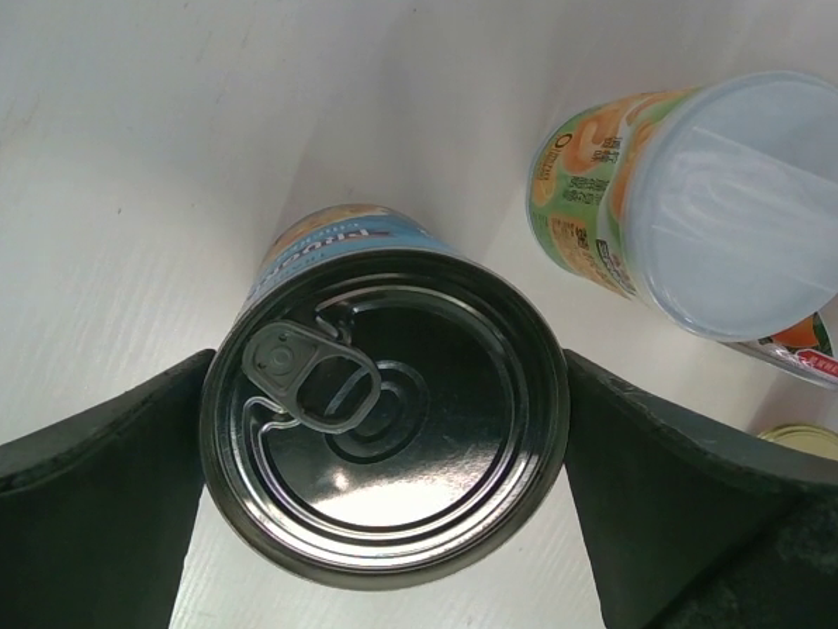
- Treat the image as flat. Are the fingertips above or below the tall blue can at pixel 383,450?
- In the image, the fingertips are above the tall blue can at pixel 383,450.
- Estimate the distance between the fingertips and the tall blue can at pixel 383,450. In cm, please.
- The tall blue can at pixel 383,450 is 3.1 cm away.
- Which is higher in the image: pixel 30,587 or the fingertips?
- The fingertips are higher in the image.
